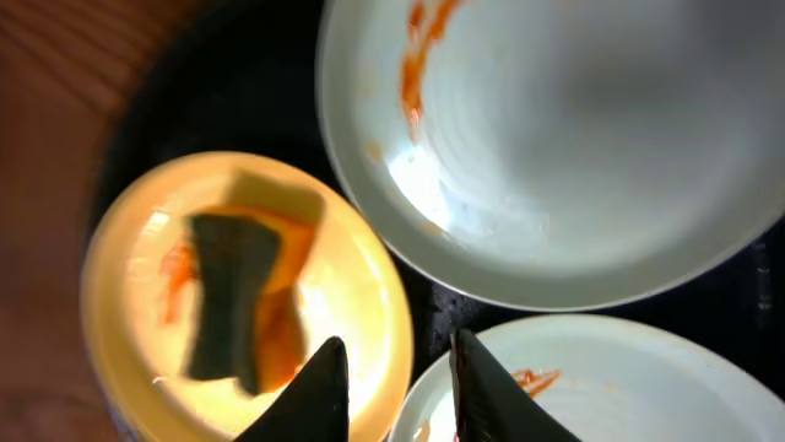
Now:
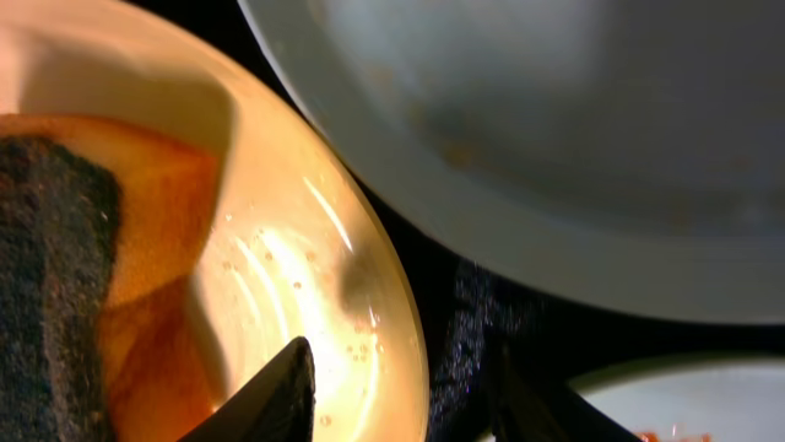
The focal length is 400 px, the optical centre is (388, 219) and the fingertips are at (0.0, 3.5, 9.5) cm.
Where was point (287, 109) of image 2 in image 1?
[348, 206]
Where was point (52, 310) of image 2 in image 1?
[243, 293]
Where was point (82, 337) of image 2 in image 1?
[251, 308]
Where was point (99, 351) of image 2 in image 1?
[255, 318]
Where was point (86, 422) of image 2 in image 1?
[248, 351]
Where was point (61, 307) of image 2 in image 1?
[247, 292]
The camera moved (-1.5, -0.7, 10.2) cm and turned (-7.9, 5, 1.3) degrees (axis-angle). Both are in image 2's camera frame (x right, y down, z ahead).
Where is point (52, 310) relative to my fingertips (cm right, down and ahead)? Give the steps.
Same point in image 1: (243, 293)
Lens distortion: small
With the camera's turn undone = (243, 293) rotated by (7.9, -5, -1.3) degrees = (206, 242)
Disparity in x = 206 - 52 = 154 px
Pixels from centre = 206 - 388 = -182 px
Depth = (focal length * move right - pixels from centre * move ahead) / disparity = (400 * (-1.5) - (-182) * 10.2) / 154 = (-600 - (-1856.4)) / 154 = 1256.4 / 154 = 8.2 cm
Right of the camera = (x - centre x) * depth / focal length = (52 - 388) * 8.2 / 400 = -6.9 cm
Down from the camera = (y - centre y) * depth / focal length = (310 - 219) * 8.2 / 400 = 1.9 cm
From the fingertips = (right, down, depth) - fingertips = (-6.9, 1.9, 8.2) - (0.0, 3.5, 9.5) = (-6.9, -1.6, -1.3) cm
Between the fingers? no
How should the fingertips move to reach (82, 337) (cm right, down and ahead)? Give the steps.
Same point in image 1: (251, 308)
Lens distortion: small
With the camera's turn undone = (251, 308) rotated by (7.9, -5, -1.3) degrees = (216, 257)
Disparity in x = 216 - 82 = 134 px
Pixels from centre = 216 - 388 = -172 px
Depth = (focal length * move right - pixels from centre * move ahead) / disparity = (400 * (-1.5) - (-172) * 10.2) / 134 = (-600 - (-1754.4)) / 134 = 1154.4 / 134 = 8.6 cm
Right of the camera: about -6.7 cm
Down from the camera: about 2.6 cm
From the fingertips = (right, down, depth) - fingertips = (-6.7, 2.6, 8.6) - (0.0, 3.5, 9.5) = (-6.7, -0.9, -0.9) cm
Between the fingers? no
